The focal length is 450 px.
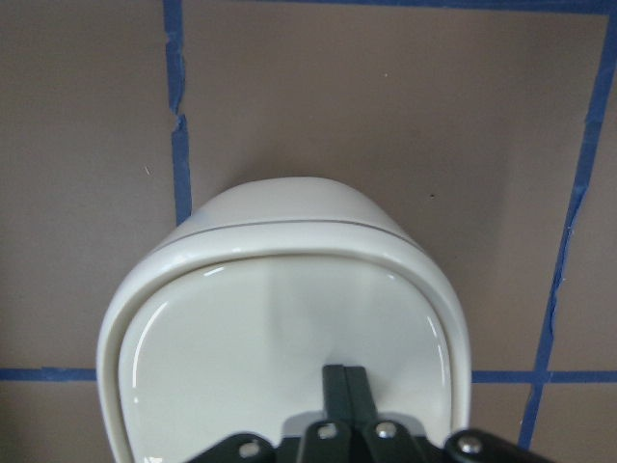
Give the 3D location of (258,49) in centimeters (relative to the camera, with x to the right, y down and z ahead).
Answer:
(-3.0, -9.7, 24.3)

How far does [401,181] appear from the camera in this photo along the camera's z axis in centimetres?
26.9

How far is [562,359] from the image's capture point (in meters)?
0.311

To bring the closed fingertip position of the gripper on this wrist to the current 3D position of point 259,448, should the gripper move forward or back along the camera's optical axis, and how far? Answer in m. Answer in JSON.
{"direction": "back", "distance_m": 0.055}

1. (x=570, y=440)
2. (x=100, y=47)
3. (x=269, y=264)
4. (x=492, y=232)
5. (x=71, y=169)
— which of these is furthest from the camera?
(x=570, y=440)

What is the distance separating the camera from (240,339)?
15.0 centimetres

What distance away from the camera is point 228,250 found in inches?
5.57

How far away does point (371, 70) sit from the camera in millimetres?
248

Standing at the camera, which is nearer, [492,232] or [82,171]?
[82,171]

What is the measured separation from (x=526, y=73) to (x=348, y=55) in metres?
0.102

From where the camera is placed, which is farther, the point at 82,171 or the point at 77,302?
the point at 77,302

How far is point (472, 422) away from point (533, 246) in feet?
0.455

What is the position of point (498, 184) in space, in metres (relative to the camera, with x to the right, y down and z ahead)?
(0.112, -0.027, 0.271)

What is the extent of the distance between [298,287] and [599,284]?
24.5 cm

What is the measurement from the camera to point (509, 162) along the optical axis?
0.267m

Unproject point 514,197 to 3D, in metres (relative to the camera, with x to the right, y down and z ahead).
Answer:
(0.123, -0.019, 0.274)

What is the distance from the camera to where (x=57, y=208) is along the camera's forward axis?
26.7 cm

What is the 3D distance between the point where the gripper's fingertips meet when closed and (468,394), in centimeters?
4.5

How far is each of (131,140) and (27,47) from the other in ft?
0.230

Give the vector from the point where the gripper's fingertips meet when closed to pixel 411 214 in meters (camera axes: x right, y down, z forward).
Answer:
(0.049, -0.069, 0.116)

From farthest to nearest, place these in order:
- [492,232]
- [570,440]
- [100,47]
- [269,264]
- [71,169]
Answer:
[570,440], [492,232], [71,169], [100,47], [269,264]

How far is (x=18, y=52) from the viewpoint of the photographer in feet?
0.781

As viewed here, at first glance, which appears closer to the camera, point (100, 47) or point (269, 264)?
point (269, 264)

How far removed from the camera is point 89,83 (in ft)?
0.803

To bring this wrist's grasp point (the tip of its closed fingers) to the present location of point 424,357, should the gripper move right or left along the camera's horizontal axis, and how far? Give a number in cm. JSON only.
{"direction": "right", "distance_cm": 2.7}

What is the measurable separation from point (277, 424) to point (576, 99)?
0.241 metres

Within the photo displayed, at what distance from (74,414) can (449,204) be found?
0.294 meters
